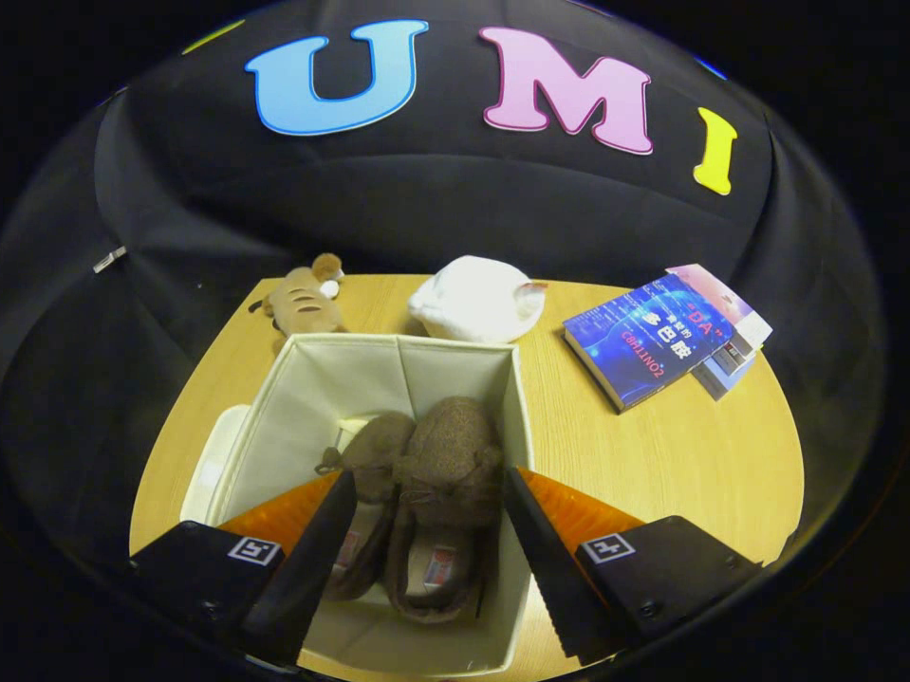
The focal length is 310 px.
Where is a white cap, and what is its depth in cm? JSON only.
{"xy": [475, 299], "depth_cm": 36.5}
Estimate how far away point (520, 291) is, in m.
0.364
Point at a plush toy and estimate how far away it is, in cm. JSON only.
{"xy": [300, 299], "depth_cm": 45.5}
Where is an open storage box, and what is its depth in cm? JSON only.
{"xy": [314, 379], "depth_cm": 26.9}
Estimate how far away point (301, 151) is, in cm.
40.6
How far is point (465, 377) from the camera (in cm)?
25.2
